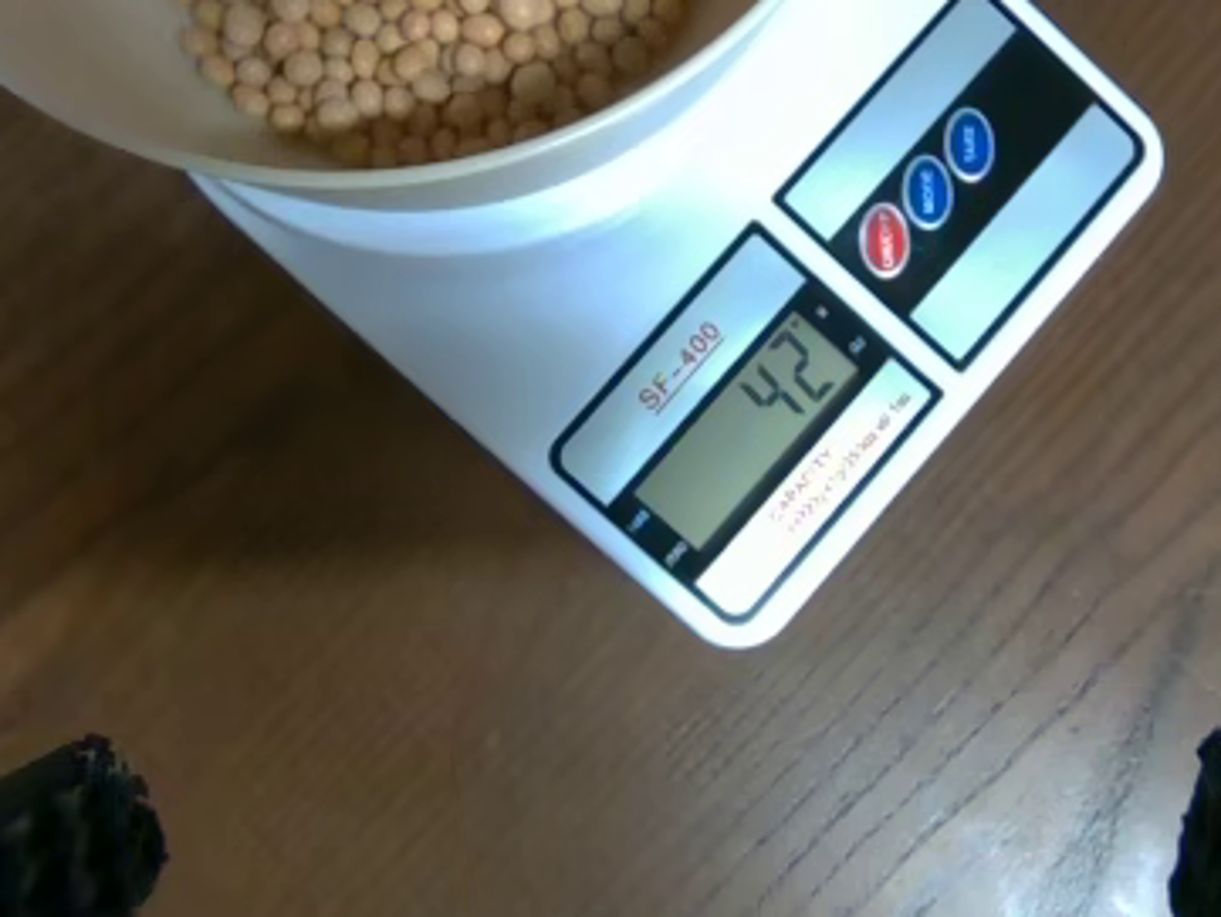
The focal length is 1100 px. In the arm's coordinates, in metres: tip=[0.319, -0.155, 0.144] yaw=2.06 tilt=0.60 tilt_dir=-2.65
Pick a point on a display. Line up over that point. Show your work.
Display: pixel (789, 384)
Going straight down, the gripper lands at: (671, 680)
Gap right in the image ≈ 0.024 m
Gap up in the image ≈ 0.064 m
Image right, in the arm's axes = (cos(yaw), sin(yaw)) = (cos(2.06), sin(2.06)) = (-0.470, 0.883)
Image up, in the arm's axes = (-sin(yaw), cos(yaw)) = (-0.883, -0.470)
Move = gap right × image right + gap up × image up = 0.024 × (-0.470, 0.883) + 0.064 × (-0.883, -0.470) = (-0.068, -0.009) m
Target = tip + move = (0.319, -0.155) + (-0.068, -0.009) = (0.251, -0.164) m
Length of the move = √((-0.068)² + (-0.009)²) = 0.069 m
Lined up before the move (within 0.02 m)? 0.069 ≥ 0.02, so no
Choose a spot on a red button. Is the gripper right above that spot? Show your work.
Red button: pixel (881, 225)
Going straight down, the gripper lands at: (671, 680)
Gap right in the image ≈ 0.044 m
Gap up in the image ≈ 0.100 m
Image right, in the arm's axes = (cos(yaw), sin(yaw)) = (cos(2.06), sin(2.06)) = (-0.470, 0.883)
Image up, in the arm's axes = (-sin(yaw), cos(yaw)) = (-0.883, -0.470)
Move = gap right × image right + gap up × image up = 0.044 × (-0.470, 0.883) + 0.100 × (-0.883, -0.470) = (-0.109, -0.008) m
Target = tip + move = (0.319, -0.155) + (-0.109, -0.008) = (0.210, -0.163) m
Length of the move = √((-0.109)² + (-0.008)²) = 0.109 m
Lined up (within 0.02 m)? 0.109 ≥ 0.02, so no
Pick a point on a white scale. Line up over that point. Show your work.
White scale: pixel (715, 363)
Going straight down, the gripper lands at: (671, 680)
Gap right in the image ≈ 0.008 m
Gap up in the image ≈ 0.068 m
Image right, in the arm's axes = (cos(yaw), sin(yaw)) = (cos(2.06), sin(2.06)) = (-0.470, 0.883)
Image up, in the arm's axes = (-sin(yaw), cos(yaw)) = (-0.883, -0.470)
Move = gap right × image right + gap up × image up = 0.008 × (-0.470, 0.883) + 0.068 × (-0.883, -0.470) = (-0.064, -0.025) m
Target = tip + move = (0.319, -0.155) + (-0.064, -0.025) = (0.255, -0.180) m
Length of the move = √((-0.064)² + (-0.025)²) = 0.069 m
Lined up before the move (within 0.02 m)? 0.069 ≥ 0.02, so no
